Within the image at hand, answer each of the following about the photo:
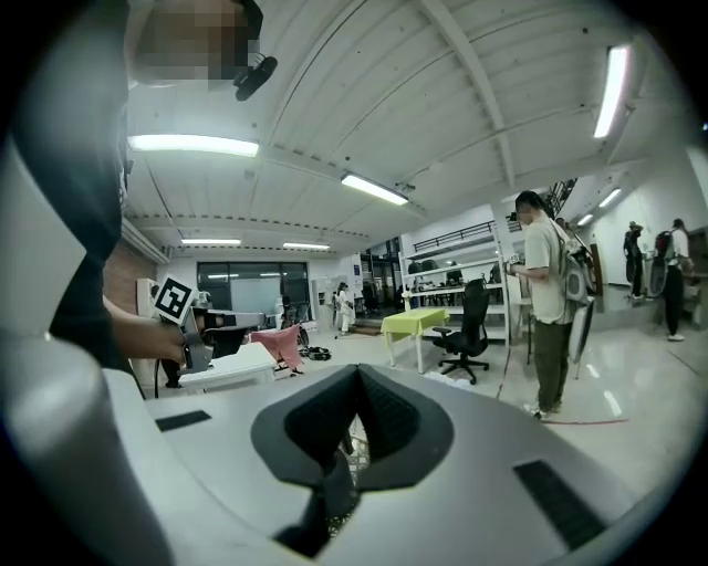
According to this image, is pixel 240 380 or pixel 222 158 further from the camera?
pixel 222 158

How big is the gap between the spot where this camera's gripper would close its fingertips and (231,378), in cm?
110.1

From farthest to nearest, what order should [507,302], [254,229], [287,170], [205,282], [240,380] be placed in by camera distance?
[205,282] > [254,229] > [507,302] > [287,170] > [240,380]

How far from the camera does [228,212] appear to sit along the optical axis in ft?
8.05

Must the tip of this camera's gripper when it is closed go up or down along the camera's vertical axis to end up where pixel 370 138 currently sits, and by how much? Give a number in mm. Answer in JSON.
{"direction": "up", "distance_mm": 1706}

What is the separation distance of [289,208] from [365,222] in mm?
1847

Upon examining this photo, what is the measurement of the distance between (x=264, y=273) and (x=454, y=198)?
18.440 feet

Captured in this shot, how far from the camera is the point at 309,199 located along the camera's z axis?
2.65 m

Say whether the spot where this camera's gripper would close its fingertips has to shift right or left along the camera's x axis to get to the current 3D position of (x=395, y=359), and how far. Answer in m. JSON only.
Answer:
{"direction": "right", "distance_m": 0.607}

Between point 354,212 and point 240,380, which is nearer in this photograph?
point 240,380

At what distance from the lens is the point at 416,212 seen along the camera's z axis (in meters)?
3.25

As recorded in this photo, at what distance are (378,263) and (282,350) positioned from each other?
162.07 inches

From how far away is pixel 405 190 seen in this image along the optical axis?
2140mm

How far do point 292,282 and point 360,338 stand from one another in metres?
3.03

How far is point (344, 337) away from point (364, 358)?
162.4cm

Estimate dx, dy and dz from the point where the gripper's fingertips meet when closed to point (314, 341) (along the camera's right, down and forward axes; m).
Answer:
(-1.174, 1.508, 4.190)

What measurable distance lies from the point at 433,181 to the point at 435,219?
122.6 cm

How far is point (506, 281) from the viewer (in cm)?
230.4

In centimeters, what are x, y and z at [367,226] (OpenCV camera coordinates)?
(24.1, -147.8, 415.8)

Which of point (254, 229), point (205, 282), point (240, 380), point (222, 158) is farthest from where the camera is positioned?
point (205, 282)

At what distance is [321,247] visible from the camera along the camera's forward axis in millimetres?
4413

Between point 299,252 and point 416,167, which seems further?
point 299,252

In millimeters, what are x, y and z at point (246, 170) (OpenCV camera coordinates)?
(-1446, -1453, 1666)

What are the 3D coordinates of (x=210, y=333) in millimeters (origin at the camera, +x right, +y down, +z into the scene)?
(-251, 85, 222)

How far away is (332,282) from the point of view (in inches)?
217.83

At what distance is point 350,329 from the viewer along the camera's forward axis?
16.275 ft

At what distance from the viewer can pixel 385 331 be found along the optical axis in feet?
7.68
